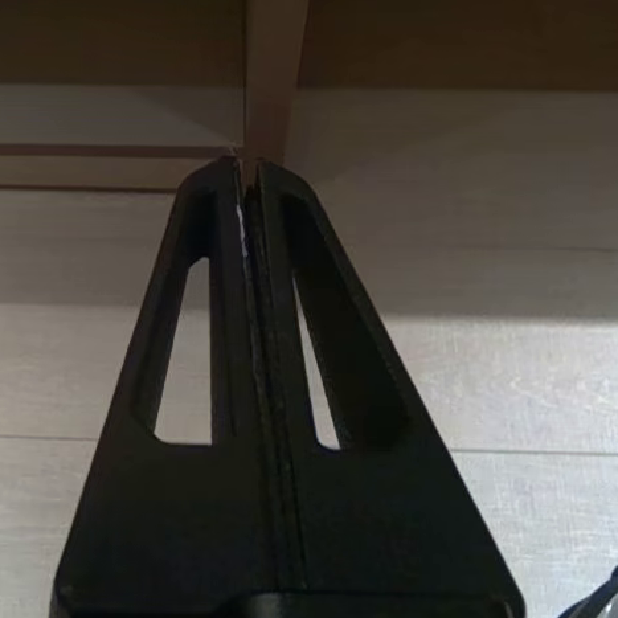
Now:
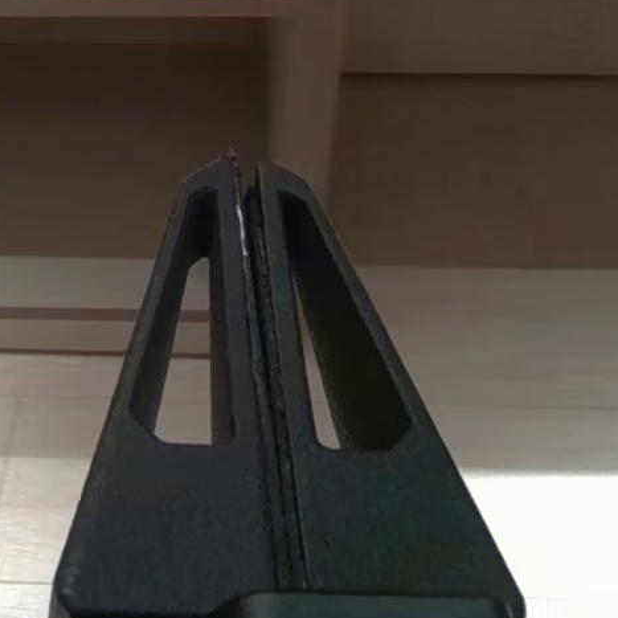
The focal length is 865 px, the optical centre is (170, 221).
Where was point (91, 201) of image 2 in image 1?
[49, 16]
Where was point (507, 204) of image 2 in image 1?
[518, 15]
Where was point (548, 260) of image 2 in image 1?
[558, 81]
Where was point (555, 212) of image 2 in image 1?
[571, 24]
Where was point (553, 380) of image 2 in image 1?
[550, 219]
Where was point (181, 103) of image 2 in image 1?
out of view
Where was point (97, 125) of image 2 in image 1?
out of view
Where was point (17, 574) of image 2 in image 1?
out of view
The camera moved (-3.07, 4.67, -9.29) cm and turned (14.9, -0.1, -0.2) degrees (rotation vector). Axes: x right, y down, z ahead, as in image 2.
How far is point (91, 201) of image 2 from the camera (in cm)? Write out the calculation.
Same point in image 1: (49, 16)
Lens distortion: small
Corrected for the turn = (49, 16) rotated by (-14.9, 0.1, 0.2) degrees = (54, 244)
Shift in y = 244 − 201 = 43 px
Pixels from centre = 244 − 221 = 23 px
Depth = (focal length × move down − pixels from centre × move ahead) / shift = (865 × 4.67 − 23 × (-9.29)) / 43 = (4039.55 − (-213.67)) / 43 = 4253.22 / 43 = 98.9 cm
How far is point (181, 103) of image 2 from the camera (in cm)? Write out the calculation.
Same point in image 1: out of view, so can't triangulate
Depth by eye ≈ 112.3 cm
